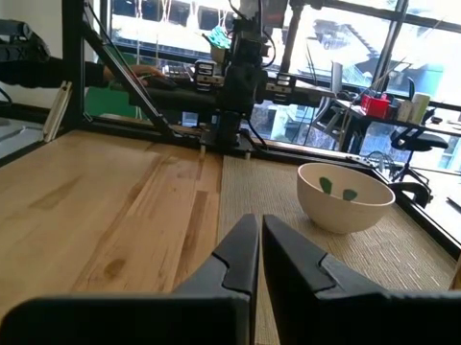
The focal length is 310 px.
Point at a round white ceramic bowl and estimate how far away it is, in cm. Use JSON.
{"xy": [344, 217], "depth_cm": 43.8}
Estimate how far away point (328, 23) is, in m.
3.23
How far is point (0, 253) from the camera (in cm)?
31.9
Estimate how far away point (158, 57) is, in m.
3.23
